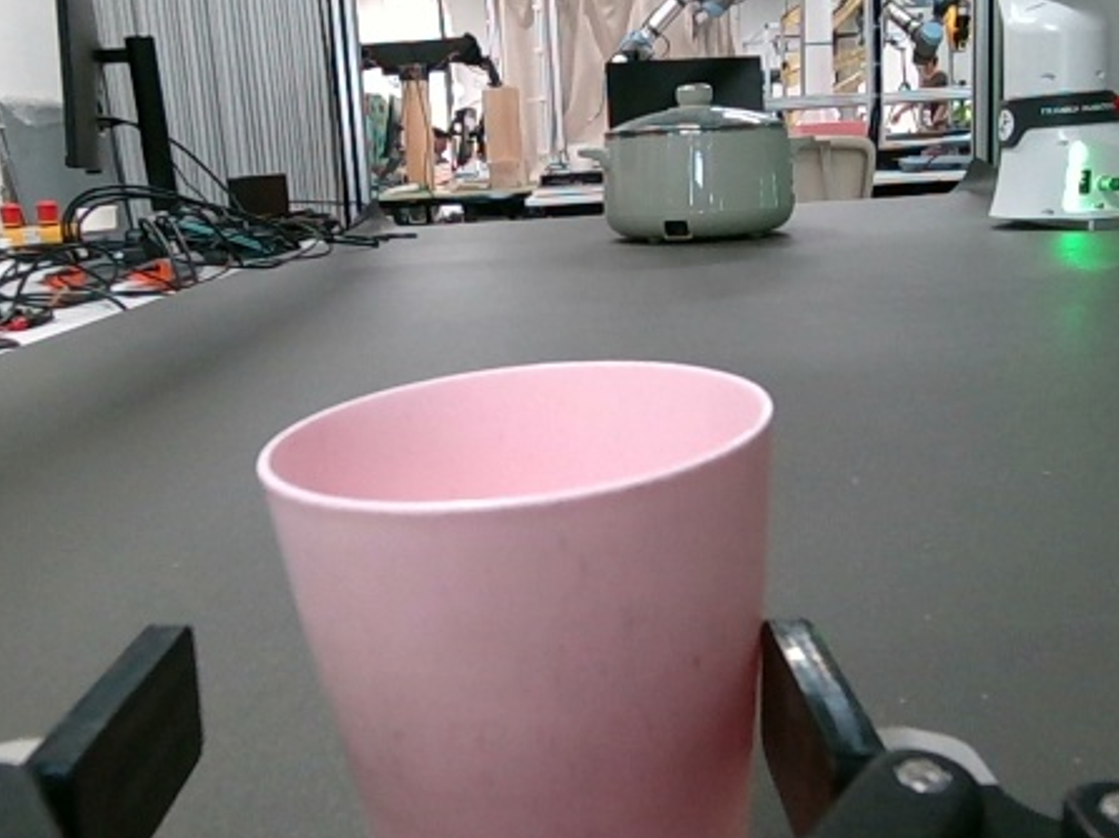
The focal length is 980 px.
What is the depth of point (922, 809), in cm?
10.0
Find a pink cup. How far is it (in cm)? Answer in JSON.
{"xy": [525, 548], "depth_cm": 11.1}
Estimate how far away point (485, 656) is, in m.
0.12
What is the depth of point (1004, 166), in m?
1.14
